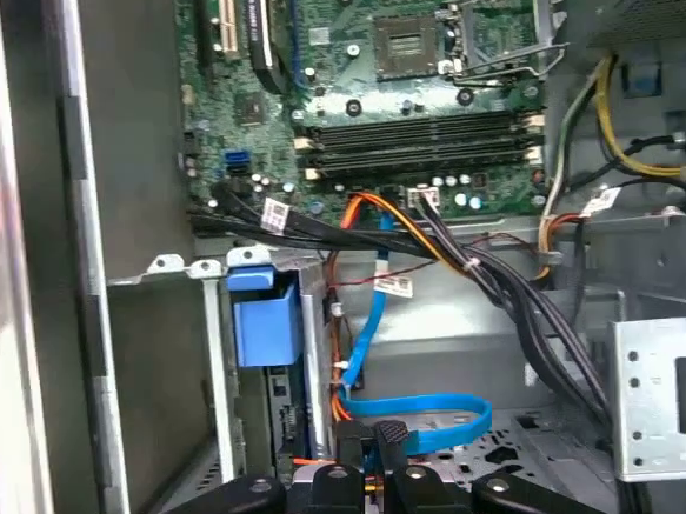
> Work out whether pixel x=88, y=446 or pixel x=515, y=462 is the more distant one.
pixel x=515, y=462
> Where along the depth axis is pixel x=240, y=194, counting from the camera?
0.308 meters
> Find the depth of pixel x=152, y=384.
0.252 meters
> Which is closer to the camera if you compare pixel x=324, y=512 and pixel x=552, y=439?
pixel x=324, y=512
